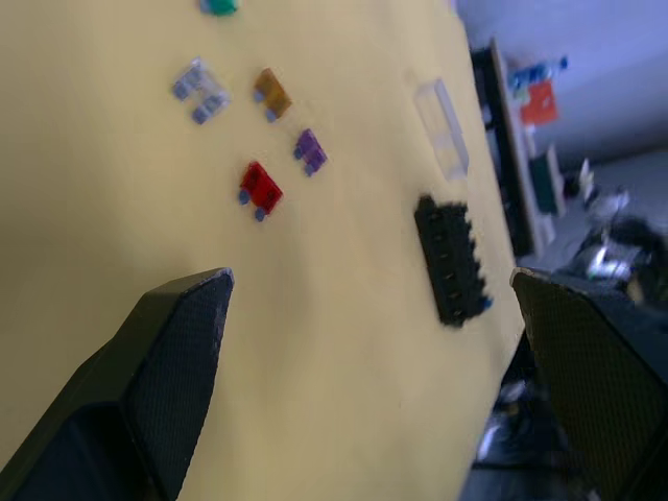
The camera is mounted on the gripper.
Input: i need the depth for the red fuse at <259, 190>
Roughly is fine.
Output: approx. 16 cm
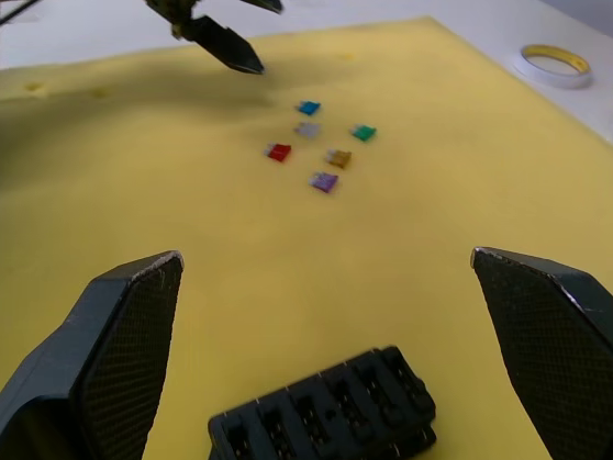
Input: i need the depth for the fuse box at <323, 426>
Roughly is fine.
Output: approx. 17 cm
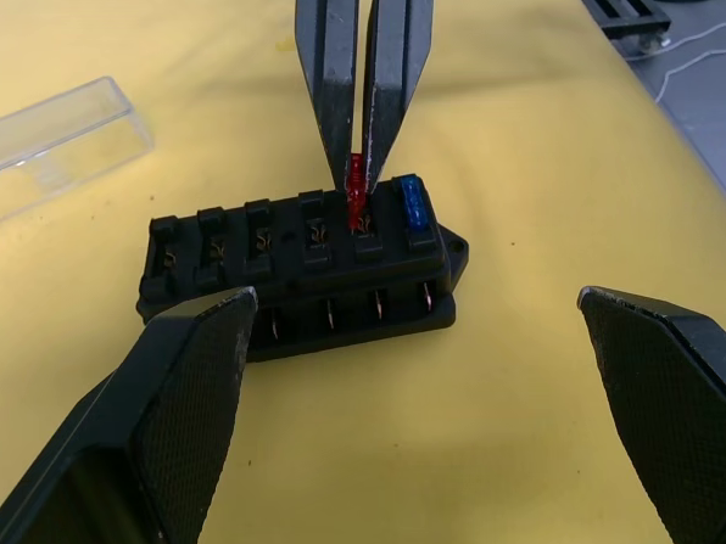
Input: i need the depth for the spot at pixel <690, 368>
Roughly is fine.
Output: approx. 7 cm
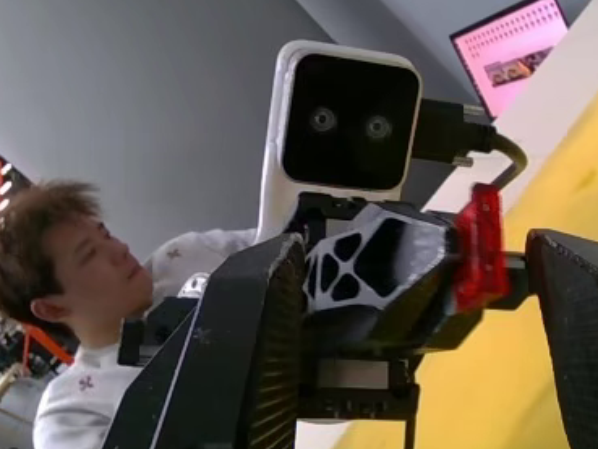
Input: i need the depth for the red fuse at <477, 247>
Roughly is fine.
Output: approx. 10 cm
